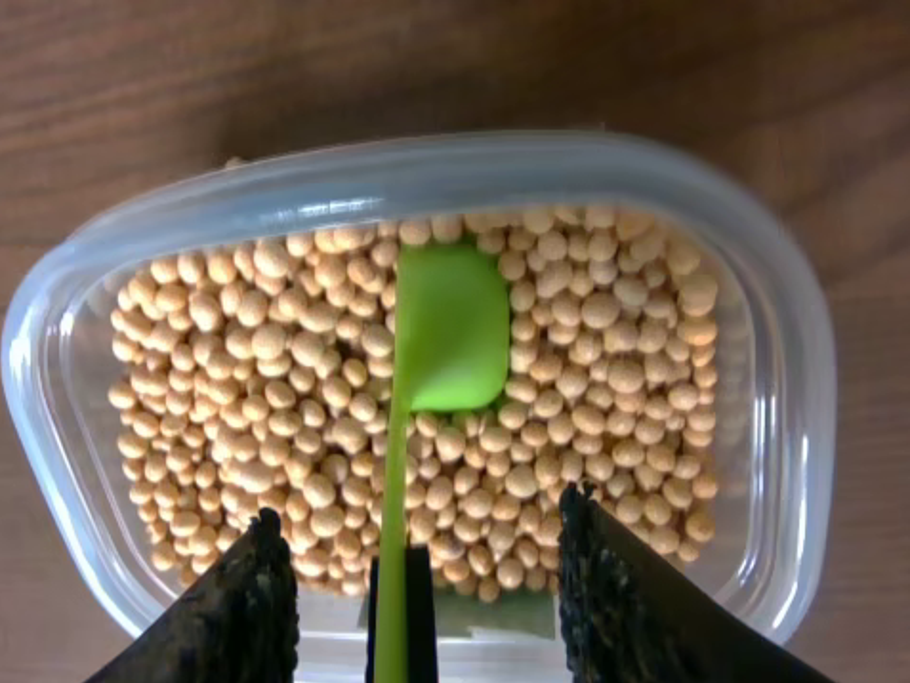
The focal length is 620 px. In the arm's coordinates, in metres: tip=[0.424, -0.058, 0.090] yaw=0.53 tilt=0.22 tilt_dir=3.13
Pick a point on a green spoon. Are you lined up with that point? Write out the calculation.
Green spoon: at (451, 336)
Going straight down, the gripper lands at: (445, 429)
Gap right in the picture ≈ 0.001 m
Gap up in the picture ≈ 0.024 m
Picture right, in the arm's axes = (cos(yaw), sin(yaw)) = (cos(0.53), sin(0.53)) = (0.863, 0.506)
Picture up, in the arm's axes = (-sin(yaw), cos(yaw)) = (-0.506, 0.863)
Move = gap right × picture right + gap up × picture up = 0.001 × (0.863, 0.506) + 0.024 × (-0.506, 0.863) = (-0.011, 0.021) m
New position = tip + move = (0.424, -0.058) + (-0.011, 0.021) = (0.413, -0.037) m
Length of the move = √((-0.011)² + 0.021²) = 0.024 m
Lined up (within 0.02 m)? 0.024 ≥ 0.02, so no
